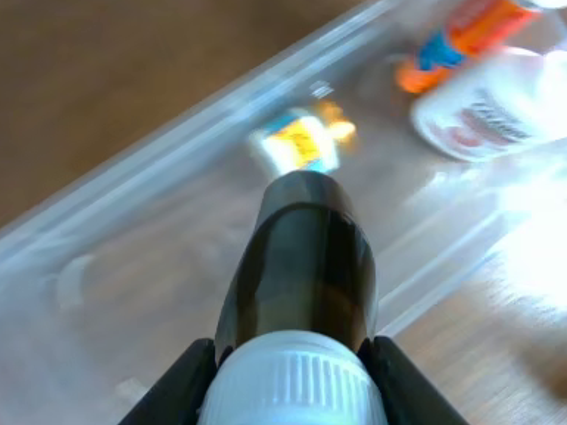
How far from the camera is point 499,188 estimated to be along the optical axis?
33.5 cm

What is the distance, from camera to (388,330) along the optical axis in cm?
32.1

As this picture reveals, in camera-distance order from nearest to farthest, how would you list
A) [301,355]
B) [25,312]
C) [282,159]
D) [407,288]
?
[301,355] → [282,159] → [25,312] → [407,288]

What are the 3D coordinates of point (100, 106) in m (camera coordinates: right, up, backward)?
(-0.115, 0.067, -0.303)

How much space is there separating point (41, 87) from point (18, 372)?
6.85 inches

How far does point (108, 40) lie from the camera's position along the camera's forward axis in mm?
306

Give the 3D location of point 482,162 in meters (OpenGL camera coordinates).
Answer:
(0.142, 0.036, -0.334)

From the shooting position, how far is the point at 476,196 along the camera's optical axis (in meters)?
0.333

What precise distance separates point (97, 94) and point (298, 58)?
0.132 metres

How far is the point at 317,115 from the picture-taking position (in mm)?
290

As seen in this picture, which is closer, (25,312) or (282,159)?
(282,159)

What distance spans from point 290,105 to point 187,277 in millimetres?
131

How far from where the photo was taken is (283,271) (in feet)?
0.328

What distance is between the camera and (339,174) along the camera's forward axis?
0.321 meters

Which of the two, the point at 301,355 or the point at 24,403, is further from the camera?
the point at 24,403

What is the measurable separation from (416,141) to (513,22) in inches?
4.62

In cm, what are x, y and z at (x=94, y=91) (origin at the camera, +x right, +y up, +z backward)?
(-11.9, 7.7, -30.3)

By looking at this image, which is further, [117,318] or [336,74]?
[336,74]

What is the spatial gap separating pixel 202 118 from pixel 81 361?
0.548ft

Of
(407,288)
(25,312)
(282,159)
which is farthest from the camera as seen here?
(407,288)

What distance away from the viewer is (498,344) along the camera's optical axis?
331mm

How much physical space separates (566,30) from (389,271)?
0.230 metres

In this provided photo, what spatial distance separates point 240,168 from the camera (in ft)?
1.025
